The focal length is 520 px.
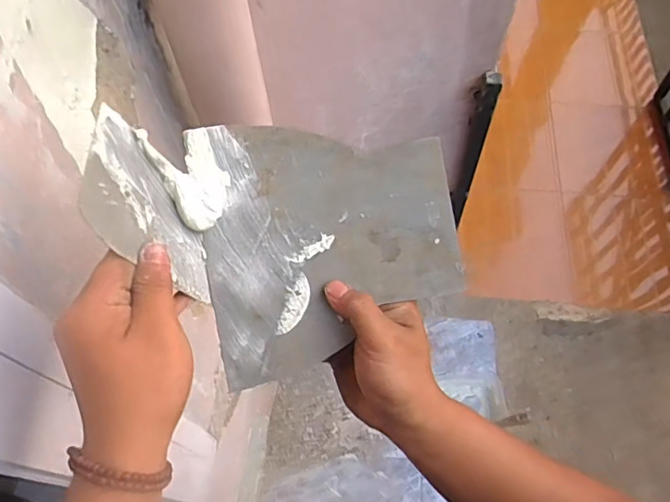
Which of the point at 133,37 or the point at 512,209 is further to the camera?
the point at 512,209

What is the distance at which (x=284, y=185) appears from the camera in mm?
390

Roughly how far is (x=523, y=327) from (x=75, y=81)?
1.312 meters

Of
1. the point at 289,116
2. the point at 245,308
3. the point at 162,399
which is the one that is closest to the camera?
the point at 162,399

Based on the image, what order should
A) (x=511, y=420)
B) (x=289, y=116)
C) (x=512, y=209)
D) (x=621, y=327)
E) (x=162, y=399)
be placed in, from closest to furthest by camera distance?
(x=162, y=399)
(x=289, y=116)
(x=511, y=420)
(x=621, y=327)
(x=512, y=209)

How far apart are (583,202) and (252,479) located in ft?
5.276

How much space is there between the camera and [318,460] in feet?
4.469

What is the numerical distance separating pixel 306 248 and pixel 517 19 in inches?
91.39

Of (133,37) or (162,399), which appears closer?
(162,399)

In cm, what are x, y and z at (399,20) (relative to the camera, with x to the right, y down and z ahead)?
(9.3, -33.3, 75.6)

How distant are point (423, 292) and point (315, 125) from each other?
1.704 feet

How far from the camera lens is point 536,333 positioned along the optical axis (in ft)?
4.806

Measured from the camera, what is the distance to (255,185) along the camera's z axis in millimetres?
389

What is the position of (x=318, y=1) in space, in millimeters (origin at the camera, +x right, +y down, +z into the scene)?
(-21, -327, 684)

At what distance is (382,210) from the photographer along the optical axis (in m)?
0.392

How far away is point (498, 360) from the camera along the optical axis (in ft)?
4.728

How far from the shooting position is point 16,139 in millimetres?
378

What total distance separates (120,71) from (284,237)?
27.7 centimetres

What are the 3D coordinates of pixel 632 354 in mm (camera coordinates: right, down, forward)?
(804, 280, 1418)

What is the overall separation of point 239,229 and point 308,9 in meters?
0.426

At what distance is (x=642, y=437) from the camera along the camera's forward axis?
4.440 feet

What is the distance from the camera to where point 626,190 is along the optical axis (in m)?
1.827

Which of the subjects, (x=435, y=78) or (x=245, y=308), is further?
(x=435, y=78)
